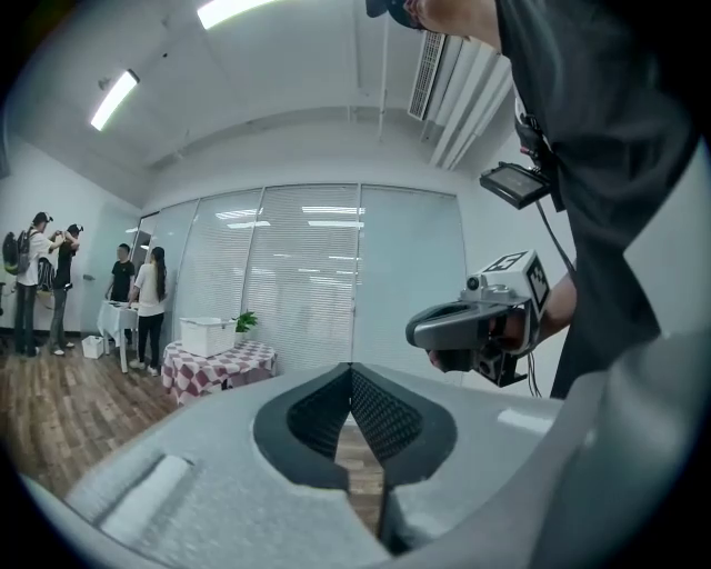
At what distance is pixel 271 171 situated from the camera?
1703 millimetres

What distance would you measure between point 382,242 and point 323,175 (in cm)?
102.2

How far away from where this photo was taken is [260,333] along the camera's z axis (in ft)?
4.72

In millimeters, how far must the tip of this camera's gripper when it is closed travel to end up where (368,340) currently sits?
1392

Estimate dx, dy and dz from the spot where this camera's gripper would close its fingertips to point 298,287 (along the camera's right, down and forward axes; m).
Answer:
(-0.514, 0.000, 1.395)

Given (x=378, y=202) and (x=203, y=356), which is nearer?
(x=203, y=356)

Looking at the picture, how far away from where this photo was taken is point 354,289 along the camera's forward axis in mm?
1488

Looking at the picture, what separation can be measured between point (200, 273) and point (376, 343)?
2.05 meters

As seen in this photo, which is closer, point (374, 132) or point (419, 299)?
point (419, 299)

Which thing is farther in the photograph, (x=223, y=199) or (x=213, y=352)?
(x=223, y=199)

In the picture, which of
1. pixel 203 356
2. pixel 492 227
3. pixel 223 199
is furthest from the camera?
pixel 223 199

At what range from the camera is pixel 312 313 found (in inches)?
57.61

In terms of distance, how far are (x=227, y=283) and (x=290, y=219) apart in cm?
94.8

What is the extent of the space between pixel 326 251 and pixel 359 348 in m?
0.93

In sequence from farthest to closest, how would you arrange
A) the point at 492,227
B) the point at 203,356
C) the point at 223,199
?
the point at 223,199 > the point at 492,227 > the point at 203,356

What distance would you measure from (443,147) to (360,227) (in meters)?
1.27

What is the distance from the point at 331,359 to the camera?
4.574 feet

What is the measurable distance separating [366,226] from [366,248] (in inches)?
9.18

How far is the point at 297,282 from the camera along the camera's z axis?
151.3 cm

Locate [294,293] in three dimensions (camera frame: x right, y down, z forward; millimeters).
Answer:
(-535, 115, 1496)

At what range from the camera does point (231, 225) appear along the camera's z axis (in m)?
1.62

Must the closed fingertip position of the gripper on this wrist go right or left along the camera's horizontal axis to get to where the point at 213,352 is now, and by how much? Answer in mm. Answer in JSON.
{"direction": "left", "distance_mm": 880}

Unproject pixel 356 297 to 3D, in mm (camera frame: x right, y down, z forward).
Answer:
(26, 140, 1478)

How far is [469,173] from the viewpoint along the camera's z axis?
1656 millimetres

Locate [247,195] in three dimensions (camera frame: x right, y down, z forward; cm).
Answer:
(-127.2, -104.2, 169.3)

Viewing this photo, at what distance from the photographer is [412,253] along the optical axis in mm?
1529

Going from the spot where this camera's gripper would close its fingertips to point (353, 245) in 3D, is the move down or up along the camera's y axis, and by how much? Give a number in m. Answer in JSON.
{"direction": "up", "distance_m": 0.398}
